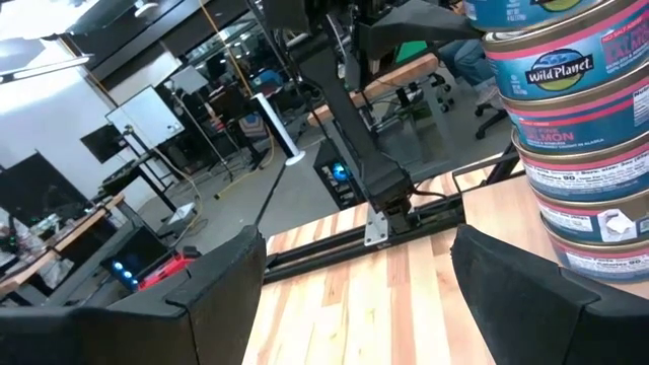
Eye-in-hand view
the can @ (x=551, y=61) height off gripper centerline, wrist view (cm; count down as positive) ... -5.9
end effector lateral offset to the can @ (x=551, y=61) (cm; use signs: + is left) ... -11.3
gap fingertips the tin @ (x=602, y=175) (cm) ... 19.0
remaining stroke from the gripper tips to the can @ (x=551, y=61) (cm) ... 9.6
